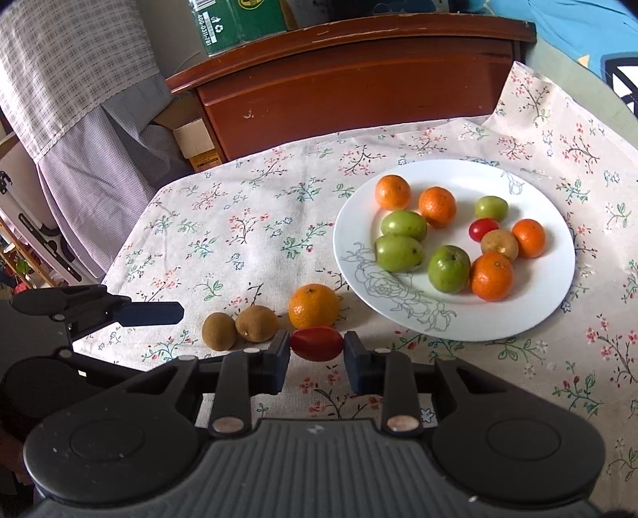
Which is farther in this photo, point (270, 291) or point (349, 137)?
point (349, 137)

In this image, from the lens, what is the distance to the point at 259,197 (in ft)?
1.10

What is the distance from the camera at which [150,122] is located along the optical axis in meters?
0.49

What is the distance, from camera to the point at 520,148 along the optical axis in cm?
27.7

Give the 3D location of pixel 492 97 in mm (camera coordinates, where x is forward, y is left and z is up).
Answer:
(298, -239, 229)

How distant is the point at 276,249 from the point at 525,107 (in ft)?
1.12

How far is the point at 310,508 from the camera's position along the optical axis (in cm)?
3.6

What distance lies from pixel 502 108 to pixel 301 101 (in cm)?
26.8

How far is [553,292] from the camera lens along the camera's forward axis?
6.07 inches

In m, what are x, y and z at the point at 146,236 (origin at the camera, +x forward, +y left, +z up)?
(0.354, 0.227, 0.042)

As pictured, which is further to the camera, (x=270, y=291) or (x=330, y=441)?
(x=270, y=291)

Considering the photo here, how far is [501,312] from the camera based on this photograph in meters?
0.16

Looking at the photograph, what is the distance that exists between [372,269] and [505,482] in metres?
0.18

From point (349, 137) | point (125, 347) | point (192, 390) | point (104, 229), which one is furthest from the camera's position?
point (104, 229)

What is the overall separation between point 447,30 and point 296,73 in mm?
195

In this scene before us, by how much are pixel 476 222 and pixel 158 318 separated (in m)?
0.26

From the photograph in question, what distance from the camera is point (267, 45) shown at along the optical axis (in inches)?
10.75

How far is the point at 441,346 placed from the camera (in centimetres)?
17.2

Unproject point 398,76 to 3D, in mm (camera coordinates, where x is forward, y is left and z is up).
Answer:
(304, -104, 238)

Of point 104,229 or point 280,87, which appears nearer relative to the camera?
point 280,87

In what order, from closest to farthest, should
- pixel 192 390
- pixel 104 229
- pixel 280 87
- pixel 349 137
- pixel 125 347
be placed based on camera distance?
pixel 192 390
pixel 125 347
pixel 280 87
pixel 349 137
pixel 104 229

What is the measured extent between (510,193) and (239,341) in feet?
0.89

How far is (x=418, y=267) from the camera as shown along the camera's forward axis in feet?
0.66
